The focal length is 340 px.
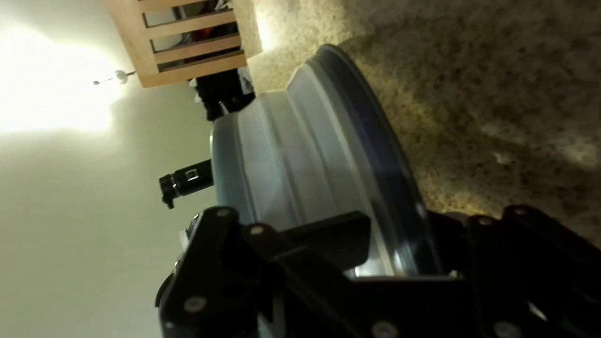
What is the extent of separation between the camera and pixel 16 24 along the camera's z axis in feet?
9.88

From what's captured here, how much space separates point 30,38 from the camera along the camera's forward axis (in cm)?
310.1

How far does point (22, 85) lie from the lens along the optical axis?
3236 mm

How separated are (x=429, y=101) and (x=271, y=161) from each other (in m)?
0.09

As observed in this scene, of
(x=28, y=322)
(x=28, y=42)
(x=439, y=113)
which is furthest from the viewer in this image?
(x=28, y=42)

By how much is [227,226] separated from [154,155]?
2.15m

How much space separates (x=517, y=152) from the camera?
15.0 cm

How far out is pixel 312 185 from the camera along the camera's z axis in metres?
0.15

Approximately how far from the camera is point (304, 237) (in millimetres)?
117

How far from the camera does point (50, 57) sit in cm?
323.6

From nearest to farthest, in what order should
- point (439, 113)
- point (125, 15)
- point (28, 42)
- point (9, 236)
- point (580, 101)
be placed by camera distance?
point (580, 101), point (439, 113), point (125, 15), point (9, 236), point (28, 42)

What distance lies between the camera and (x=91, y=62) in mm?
3409

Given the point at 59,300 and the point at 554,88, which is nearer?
the point at 554,88

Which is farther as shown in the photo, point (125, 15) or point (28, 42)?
point (28, 42)

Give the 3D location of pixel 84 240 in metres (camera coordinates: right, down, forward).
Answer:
(-0.954, 0.310, 1.505)

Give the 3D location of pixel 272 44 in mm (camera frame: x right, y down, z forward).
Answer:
(-33, -137, 379)

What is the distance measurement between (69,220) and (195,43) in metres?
1.20

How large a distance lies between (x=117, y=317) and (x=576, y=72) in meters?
1.40

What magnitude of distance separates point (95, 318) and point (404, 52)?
4.543ft

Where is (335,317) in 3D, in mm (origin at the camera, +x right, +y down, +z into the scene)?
(7, 33, 77)

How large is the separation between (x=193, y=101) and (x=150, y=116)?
0.36m

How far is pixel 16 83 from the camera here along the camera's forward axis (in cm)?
321.2

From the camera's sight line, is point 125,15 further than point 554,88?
Yes
